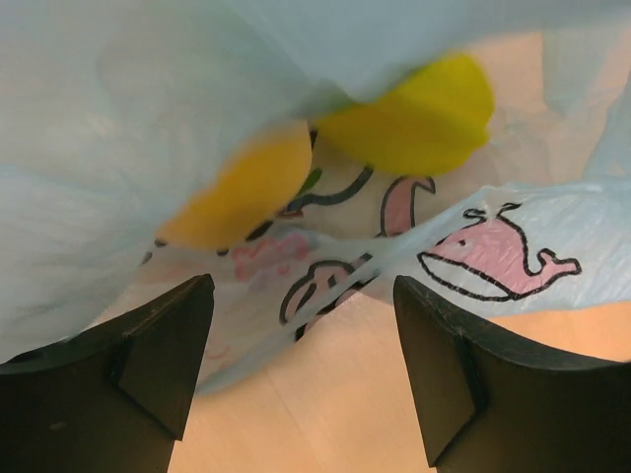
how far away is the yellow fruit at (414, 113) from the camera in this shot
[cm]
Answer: 15.7
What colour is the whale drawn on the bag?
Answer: Pink with a dark outline
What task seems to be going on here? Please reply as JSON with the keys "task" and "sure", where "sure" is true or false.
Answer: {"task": "handling fruit-like items in a plastic bag, either packing or unpacking them", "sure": false}
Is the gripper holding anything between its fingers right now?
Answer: No, its fingers are open and appear empty
